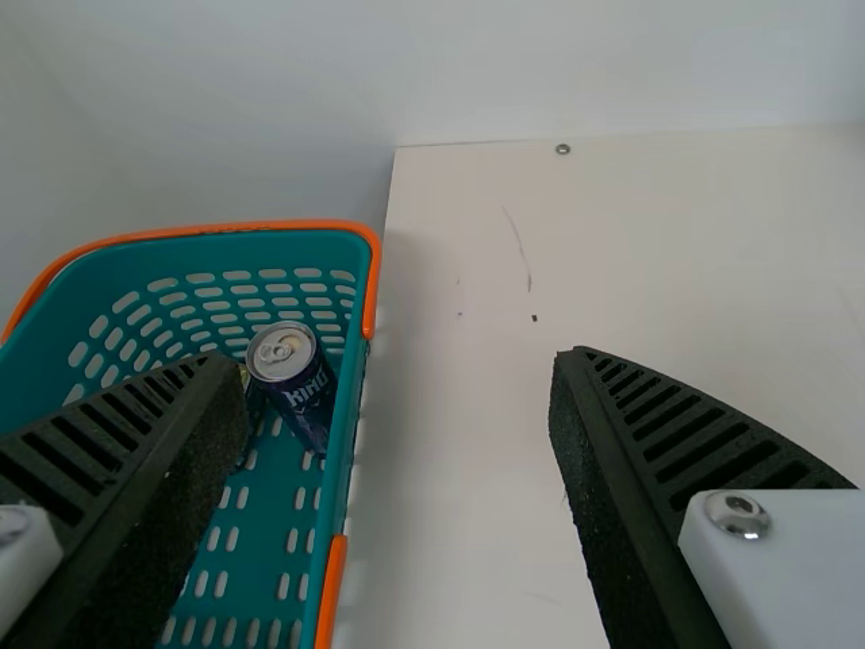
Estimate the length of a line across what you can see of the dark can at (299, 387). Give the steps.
Actual span ~ 5.2 cm
Opposite edges: (274, 406), (329, 366)
Apparent span = sqrt((329 - 274)**2 + (406 - 366)**2) = 68 px
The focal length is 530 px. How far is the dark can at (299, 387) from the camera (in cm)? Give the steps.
Distance = focal length * actual span / apparent span = 530 * 5.2 / 68 = 40.5 cm
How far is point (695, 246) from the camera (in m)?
0.435
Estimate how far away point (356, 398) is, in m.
0.339
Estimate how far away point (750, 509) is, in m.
0.068
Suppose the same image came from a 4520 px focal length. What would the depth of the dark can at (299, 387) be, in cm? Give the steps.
Distance = focal length * actual span / apparent span = 4520 * 5.2 / 68 = 345.6 cm
